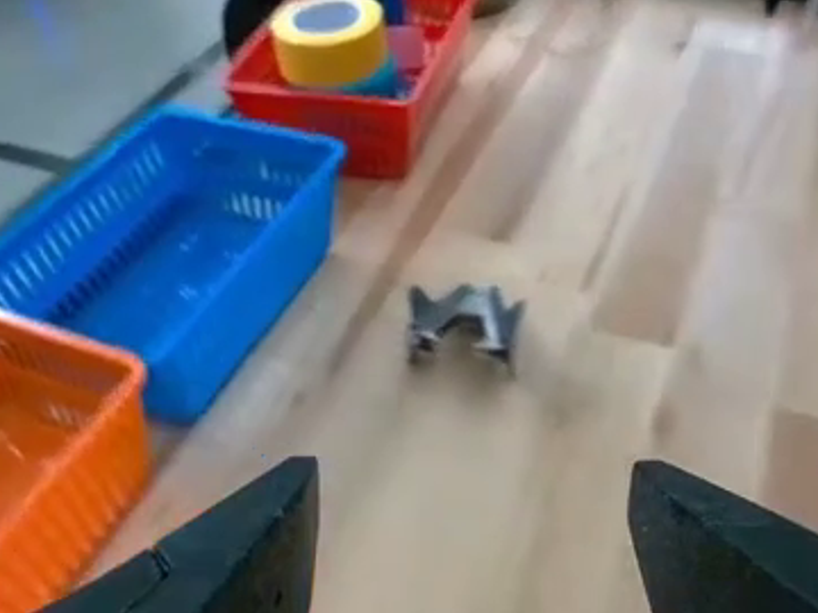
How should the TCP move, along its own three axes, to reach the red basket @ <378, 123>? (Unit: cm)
Left 2.9 cm, up 5.0 cm, forward 31.6 cm.
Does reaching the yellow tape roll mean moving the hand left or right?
Left.
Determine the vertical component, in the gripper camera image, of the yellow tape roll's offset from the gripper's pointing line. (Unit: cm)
Up 9.7 cm.
